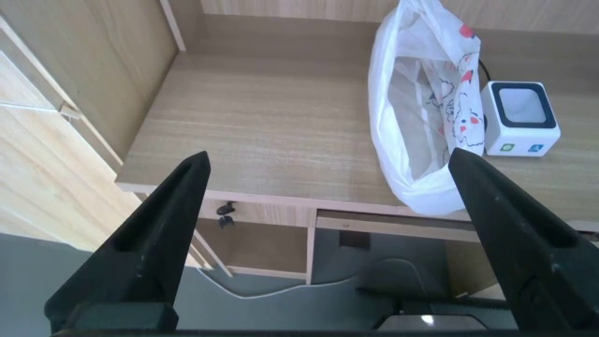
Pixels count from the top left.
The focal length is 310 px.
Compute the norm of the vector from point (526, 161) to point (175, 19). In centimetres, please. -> 65.4 cm
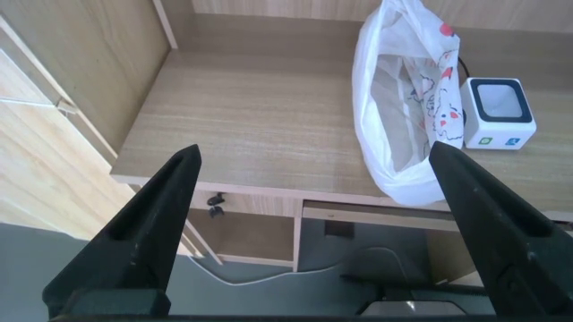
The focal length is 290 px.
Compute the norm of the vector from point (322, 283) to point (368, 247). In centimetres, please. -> 21.2 cm
